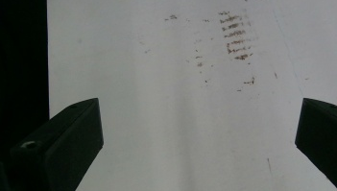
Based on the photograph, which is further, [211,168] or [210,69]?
[210,69]

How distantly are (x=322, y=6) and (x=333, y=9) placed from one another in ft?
0.05

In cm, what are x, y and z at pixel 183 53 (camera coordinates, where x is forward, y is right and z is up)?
(26.2, 2.0, 5.3)

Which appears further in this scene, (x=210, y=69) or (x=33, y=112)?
(x=33, y=112)

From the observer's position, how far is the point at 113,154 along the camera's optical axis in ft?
0.78

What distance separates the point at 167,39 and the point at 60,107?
0.15 metres

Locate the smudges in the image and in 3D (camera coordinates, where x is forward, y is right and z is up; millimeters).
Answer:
(235, 36), at (265, 87, 76)

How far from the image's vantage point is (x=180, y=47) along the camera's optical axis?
26.4 cm

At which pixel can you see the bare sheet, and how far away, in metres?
(145,98), 0.250 metres

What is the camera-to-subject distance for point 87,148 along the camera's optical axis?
0.08 metres

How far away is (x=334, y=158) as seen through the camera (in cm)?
7.3

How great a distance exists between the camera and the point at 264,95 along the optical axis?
0.25 m

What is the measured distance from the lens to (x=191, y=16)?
10.79 inches

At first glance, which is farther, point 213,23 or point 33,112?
point 33,112

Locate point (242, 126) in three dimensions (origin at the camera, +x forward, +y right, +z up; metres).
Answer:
(0.238, 0.086, -0.036)

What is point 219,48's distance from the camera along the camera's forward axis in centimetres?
26.2

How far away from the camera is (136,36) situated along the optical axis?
0.27m

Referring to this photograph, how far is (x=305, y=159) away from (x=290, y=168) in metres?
0.02

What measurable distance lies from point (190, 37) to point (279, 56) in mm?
116
